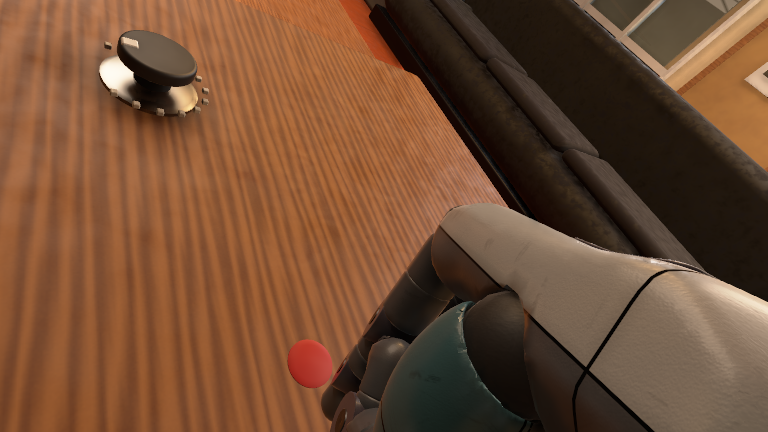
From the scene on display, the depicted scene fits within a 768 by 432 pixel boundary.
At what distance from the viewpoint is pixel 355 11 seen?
375.6 cm

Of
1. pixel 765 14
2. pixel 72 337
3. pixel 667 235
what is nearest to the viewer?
pixel 72 337

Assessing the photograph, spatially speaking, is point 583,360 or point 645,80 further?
point 645,80

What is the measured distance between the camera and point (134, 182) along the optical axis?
334 mm

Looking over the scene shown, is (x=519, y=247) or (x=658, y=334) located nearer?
(x=658, y=334)

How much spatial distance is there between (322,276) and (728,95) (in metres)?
4.531

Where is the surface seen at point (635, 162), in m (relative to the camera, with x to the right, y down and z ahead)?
(1.792, -0.381, 2.819)

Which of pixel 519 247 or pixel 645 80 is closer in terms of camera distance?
pixel 519 247

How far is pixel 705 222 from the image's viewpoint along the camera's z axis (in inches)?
99.33

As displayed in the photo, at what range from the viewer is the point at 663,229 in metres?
2.480

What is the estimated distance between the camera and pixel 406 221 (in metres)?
0.535

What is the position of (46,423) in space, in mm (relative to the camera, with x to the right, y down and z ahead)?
(-181, 112, 213)

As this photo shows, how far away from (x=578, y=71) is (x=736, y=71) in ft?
5.201

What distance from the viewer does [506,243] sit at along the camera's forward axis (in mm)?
109

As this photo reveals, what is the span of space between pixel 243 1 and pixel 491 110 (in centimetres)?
178.7

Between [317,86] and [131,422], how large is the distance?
517 mm

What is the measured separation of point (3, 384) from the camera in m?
0.212

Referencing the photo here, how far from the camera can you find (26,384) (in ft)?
0.714

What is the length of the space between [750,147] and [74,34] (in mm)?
4569

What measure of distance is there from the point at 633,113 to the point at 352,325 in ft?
10.427

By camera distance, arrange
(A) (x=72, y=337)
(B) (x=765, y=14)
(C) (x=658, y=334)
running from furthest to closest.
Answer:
(B) (x=765, y=14), (A) (x=72, y=337), (C) (x=658, y=334)

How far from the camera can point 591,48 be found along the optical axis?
3.063 m

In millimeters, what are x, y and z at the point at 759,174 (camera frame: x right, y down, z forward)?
(2257, -249, 2378)
